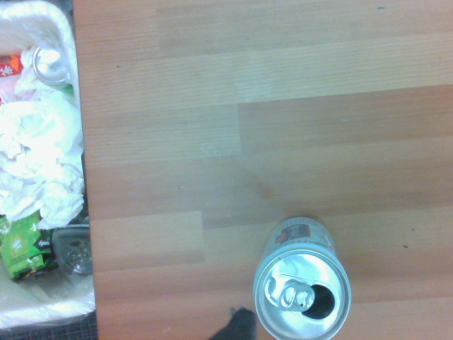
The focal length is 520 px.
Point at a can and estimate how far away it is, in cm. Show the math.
Pixel: (303, 290)
Edge pixels: (255, 278), (347, 278)
Span in the image = 347 - 255 = 92 px
Physical span: about 5.2 cm
Depth = focal length * physical span / span in the image = 520 * 5.2 / 92 = 29.4 cm
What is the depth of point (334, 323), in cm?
29.7
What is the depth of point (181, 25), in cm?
44.6
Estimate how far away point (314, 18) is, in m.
0.445
